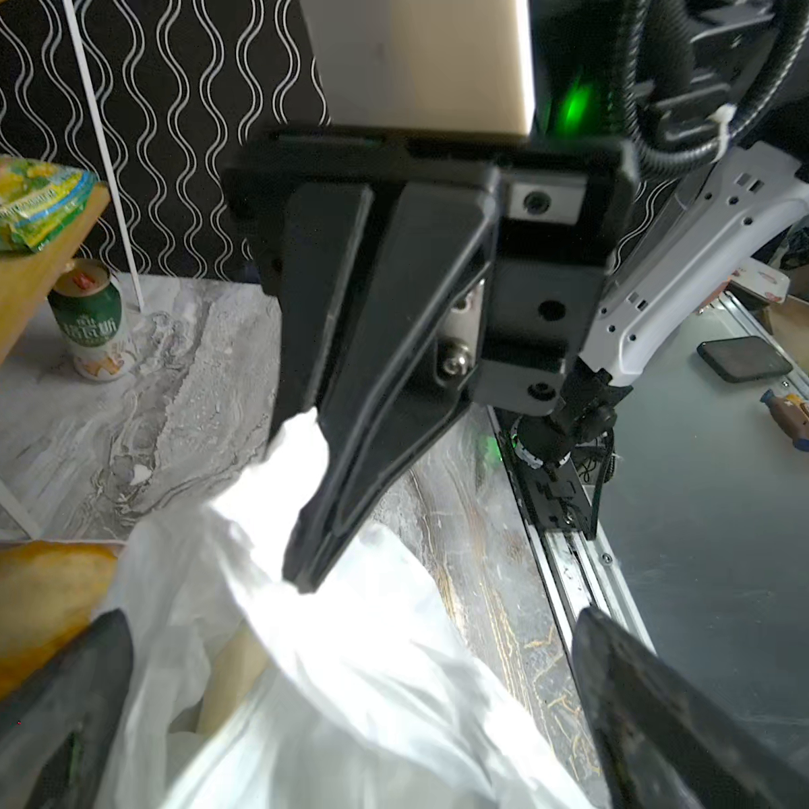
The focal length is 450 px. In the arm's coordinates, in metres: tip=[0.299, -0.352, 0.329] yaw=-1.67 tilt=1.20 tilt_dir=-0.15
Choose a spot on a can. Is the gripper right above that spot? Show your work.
Can: pixel (85, 298)
Going straight down, the gripper lands at: (296, 767)
Gap right in the picture ≈ -0.227 m
Gap up in the picture ≈ 0.320 m
Picture right, in the arm's axes = (cos(yaw), sin(yaw)) = (cos(-1.67), sin(-1.67)) = (-0.099, -0.995)
Picture up, in the arm's axes = (-sin(yaw), cos(yaw)) = (0.995, -0.099)
Move = gap right · picture right + gap up · picture up = -0.227 · (-0.099, -0.995) + 0.320 · (0.995, -0.099) = (0.341, 0.194) m
Target = tip + move = (0.299, -0.352) + (0.341, 0.194) = (0.640, -0.158) m
Length of the move = √(0.341² + 0.194²) = 0.392 m
Lined up (within 0.02 m)? 0.392 ≥ 0.02, so no
